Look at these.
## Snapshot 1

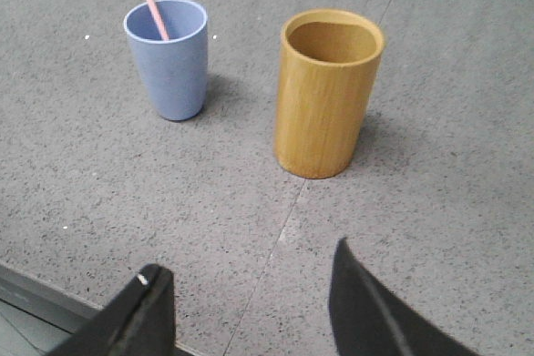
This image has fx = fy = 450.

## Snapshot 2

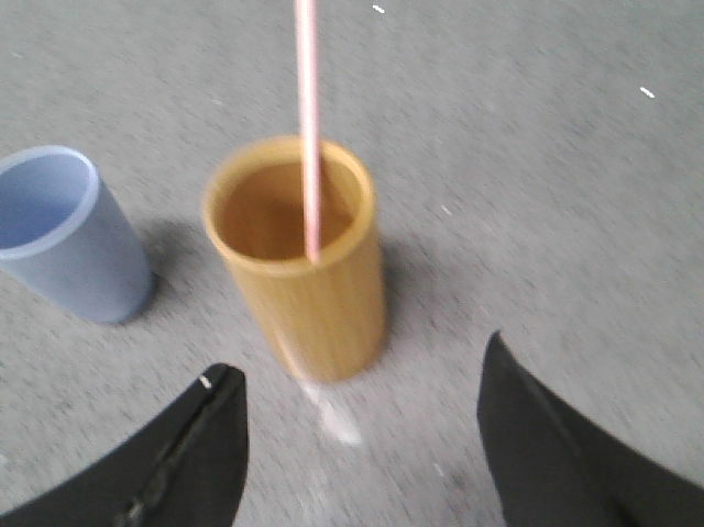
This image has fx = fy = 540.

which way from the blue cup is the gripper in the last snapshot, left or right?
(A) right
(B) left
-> (A)
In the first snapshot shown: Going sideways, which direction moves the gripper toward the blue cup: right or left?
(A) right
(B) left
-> (B)
